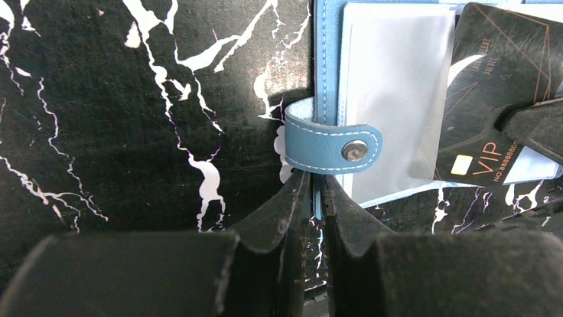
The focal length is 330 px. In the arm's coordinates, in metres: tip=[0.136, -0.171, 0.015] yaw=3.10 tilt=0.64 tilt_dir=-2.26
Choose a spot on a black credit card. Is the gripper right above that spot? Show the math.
Black credit card: pixel (505, 80)
Spot straight below the gripper: (310, 173)
Error right in the picture ~ 0.085 m
Error up in the picture ~ 0.041 m
Picture right, in the arm's axes = (cos(yaw), sin(yaw)) = (cos(3.10), sin(3.10)) = (-0.999, 0.042)
Picture up, in the arm's axes = (-sin(yaw), cos(yaw)) = (-0.042, -0.999)
Move = error right * picture right + error up * picture up = 0.085 * (-0.999, 0.042) + 0.041 * (-0.042, -0.999) = (-0.087, -0.037) m
New position = tip + move = (0.136, -0.171) + (-0.087, -0.037) = (0.049, -0.208) m
Length of the move = sqrt((-0.087)**2 + (-0.037)**2) = 0.095 m
Lined up (within 0.02 m)? 0.095 >= 0.02, so no
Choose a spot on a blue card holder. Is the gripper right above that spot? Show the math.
Blue card holder: pixel (327, 49)
Spot straight below the gripper: (310, 173)
Error right in the picture ~ 0.005 m
Error up in the picture ~ 0.055 m
Picture right, in the arm's axes = (cos(yaw), sin(yaw)) = (cos(3.10), sin(3.10)) = (-0.999, 0.042)
Picture up, in the arm's axes = (-sin(yaw), cos(yaw)) = (-0.042, -0.999)
Move = error right * picture right + error up * picture up = 0.005 * (-0.999, 0.042) + 0.055 * (-0.042, -0.999) = (-0.007, -0.055) m
New position = tip + move = (0.136, -0.171) + (-0.007, -0.055) = (0.129, -0.226) m
Length of the move = sqrt((-0.007)**2 + (-0.055)**2) = 0.055 m
Lined up (within 0.02 m)? 0.055 >= 0.02, so no
